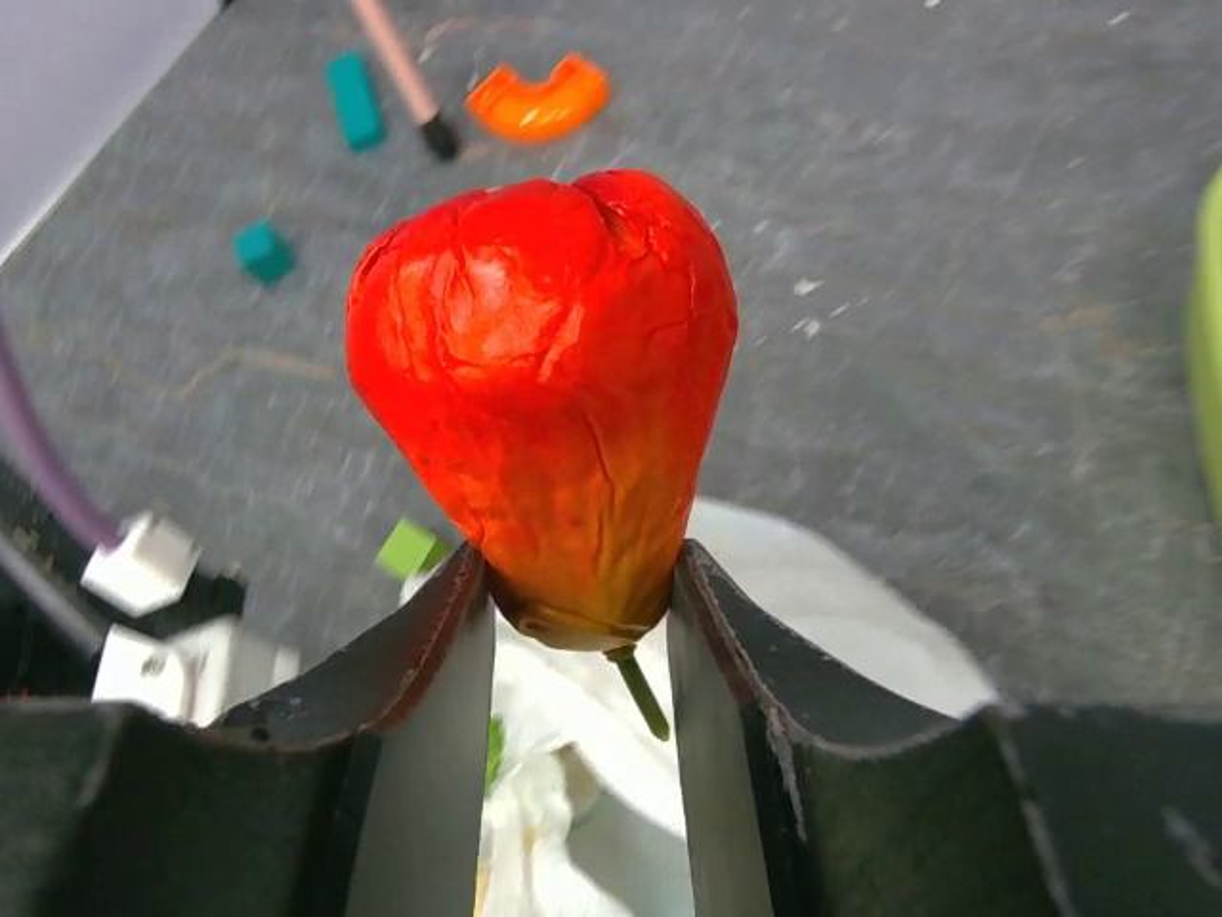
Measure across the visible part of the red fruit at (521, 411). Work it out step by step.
Real size ≈ 5.3 cm
Edge pixels: (349, 370), (703, 456)
Size in pixels = √((703 − 349)² + (456 − 370)²) = 364 px
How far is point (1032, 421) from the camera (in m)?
0.40
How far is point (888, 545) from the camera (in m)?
0.39
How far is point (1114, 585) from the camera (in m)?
0.37
